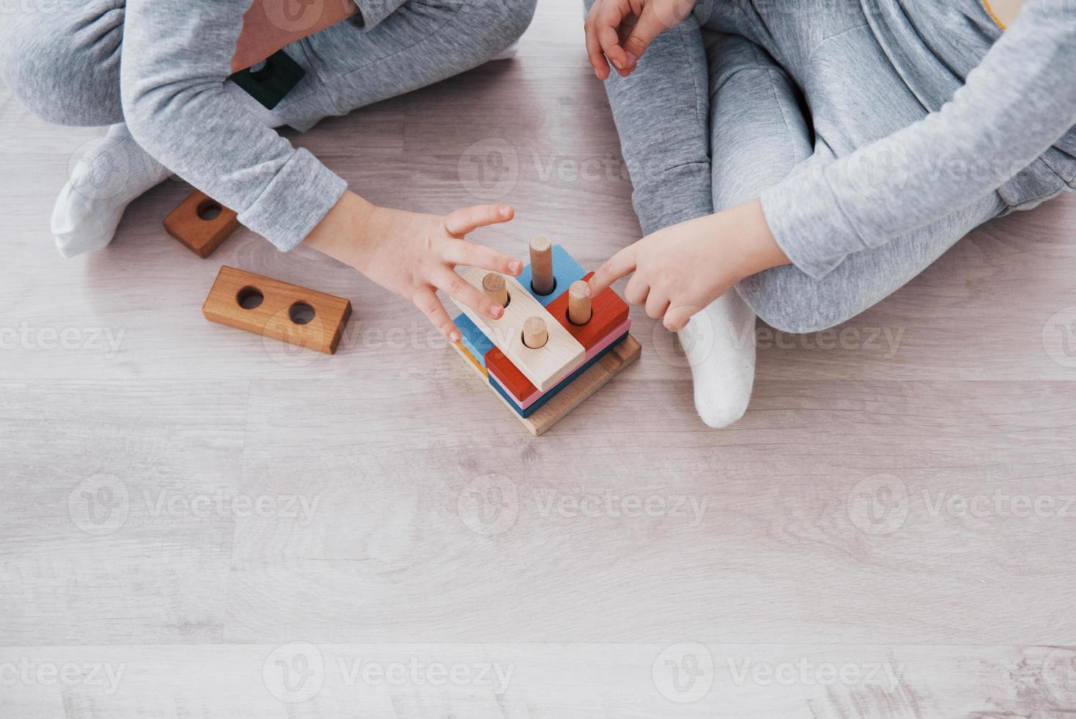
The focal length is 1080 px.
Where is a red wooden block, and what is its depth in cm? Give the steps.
Pixel: (583, 334)
Endpoints: (498, 379), (620, 298)
Size in pixels = √((620 − 498)² + (379 − 298)²) = 146 px
True size ≈ 9.8 cm
Distance from the camera = focal length × true size ÷ size in pixels = 1080 × 9.8 ÷ 146 = 72.5 cm
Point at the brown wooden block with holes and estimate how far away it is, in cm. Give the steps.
Pixel: (277, 309)
Endpoints: (209, 292), (344, 326)
Size in pixels = √((344 − 209)² + (326 − 292)²) = 139 px
True size ≈ 10.3 cm
Distance from the camera = focal length × true size ÷ size in pixels = 1080 × 10.3 ÷ 139 = 80.0 cm
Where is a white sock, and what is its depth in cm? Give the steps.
Pixel: (721, 359)
Endpoints: (720, 426), (726, 292)
Size in pixels = √((726 − 720)² + (426 − 292)²) = 134 px
True size ≈ 9.5 cm
Distance from the camera = focal length × true size ÷ size in pixels = 1080 × 9.5 ÷ 134 = 76.6 cm
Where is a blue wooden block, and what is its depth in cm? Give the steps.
Pixel: (558, 384)
Endpoints: (509, 405), (629, 333)
Size in pixels = √((629 − 509)² + (405 − 333)²) = 140 px
True size ≈ 9.9 cm
Distance from the camera = focal length × true size ÷ size in pixels = 1080 × 9.9 ÷ 140 = 76.4 cm
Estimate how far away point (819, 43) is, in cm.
74.1
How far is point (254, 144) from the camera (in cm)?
69.6
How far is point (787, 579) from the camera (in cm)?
74.1
